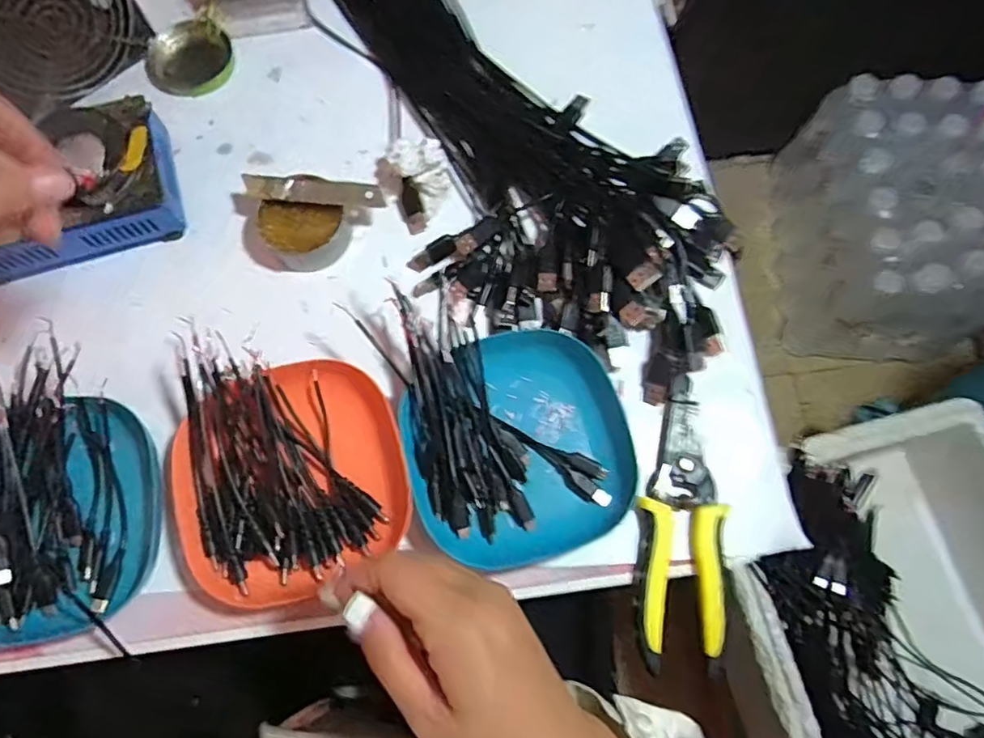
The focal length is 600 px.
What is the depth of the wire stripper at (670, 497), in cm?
38.3
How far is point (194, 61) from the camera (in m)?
0.469
